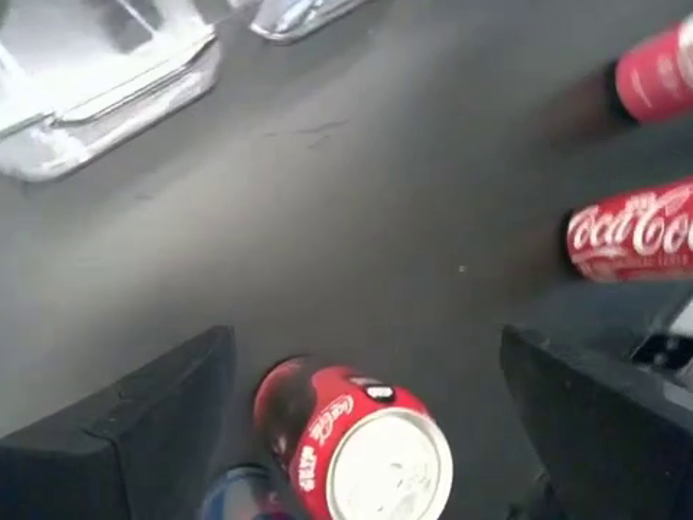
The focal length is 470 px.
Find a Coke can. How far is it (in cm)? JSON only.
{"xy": [692, 228], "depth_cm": 27.8}
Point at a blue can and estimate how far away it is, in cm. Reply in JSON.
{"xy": [240, 499], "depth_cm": 27.4}
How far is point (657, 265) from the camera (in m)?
0.304
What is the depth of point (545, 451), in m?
0.089
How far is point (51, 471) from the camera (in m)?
0.048
